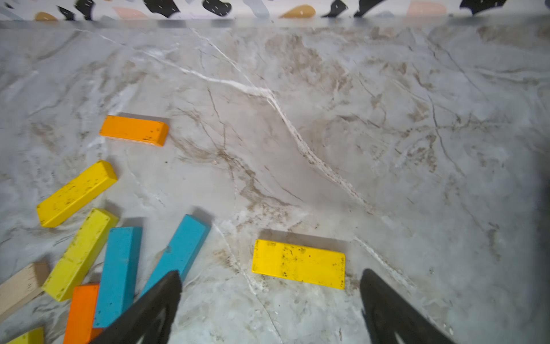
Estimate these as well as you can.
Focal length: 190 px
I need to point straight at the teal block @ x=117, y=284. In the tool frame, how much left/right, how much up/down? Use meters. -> 0.164 meters left / 0.104 meters down
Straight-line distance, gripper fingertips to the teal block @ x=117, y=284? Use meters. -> 0.206 meters
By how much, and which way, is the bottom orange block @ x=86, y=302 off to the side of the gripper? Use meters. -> 0.196 meters left
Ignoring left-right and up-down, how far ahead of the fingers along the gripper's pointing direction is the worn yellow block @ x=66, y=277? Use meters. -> 0.076 meters
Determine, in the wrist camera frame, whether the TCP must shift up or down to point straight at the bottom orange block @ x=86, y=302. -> down
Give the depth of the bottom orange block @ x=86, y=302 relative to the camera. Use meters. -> 0.203 meters
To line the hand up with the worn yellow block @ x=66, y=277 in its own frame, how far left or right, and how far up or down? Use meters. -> 0.228 meters left / 0.105 meters down
